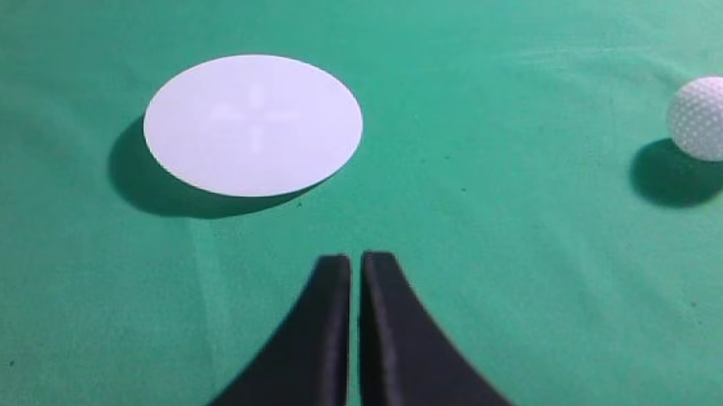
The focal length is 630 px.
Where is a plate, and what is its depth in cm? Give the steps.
Location: (254, 124)
Endpoints: (144, 125), (362, 125)
Size in pixels = 362 - 144 = 218 px
Real size ≈ 11.8 cm
Distance = focal length · real size / size in pixels = 630 · 11.8 / 218 = 34.1 cm
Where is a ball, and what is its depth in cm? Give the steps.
Location: (713, 118)
Endpoints: (713, 76), (713, 160)
Size in pixels = 160 - 76 = 84 px
Real size ≈ 3.9 cm
Distance = focal length · real size / size in pixels = 630 · 3.9 / 84 = 29.2 cm
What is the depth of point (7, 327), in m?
0.26
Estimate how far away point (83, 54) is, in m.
0.43
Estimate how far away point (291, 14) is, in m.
0.46
